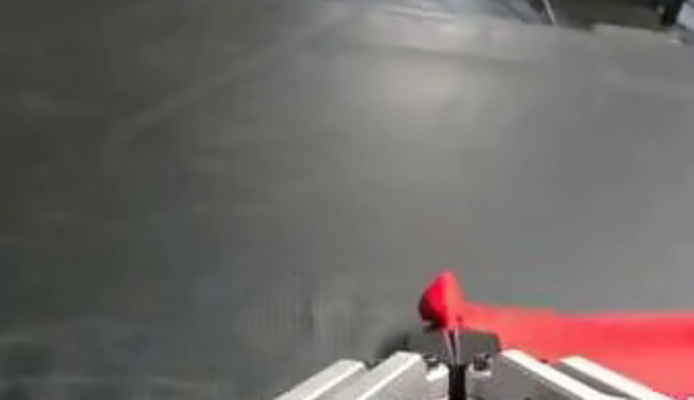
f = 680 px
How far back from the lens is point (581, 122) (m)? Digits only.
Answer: 0.342
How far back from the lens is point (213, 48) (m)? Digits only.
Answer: 0.344
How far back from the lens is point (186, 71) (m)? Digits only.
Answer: 0.328
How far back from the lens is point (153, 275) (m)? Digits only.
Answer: 0.240
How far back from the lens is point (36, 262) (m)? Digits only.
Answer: 0.238
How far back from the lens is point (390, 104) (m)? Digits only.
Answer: 0.331
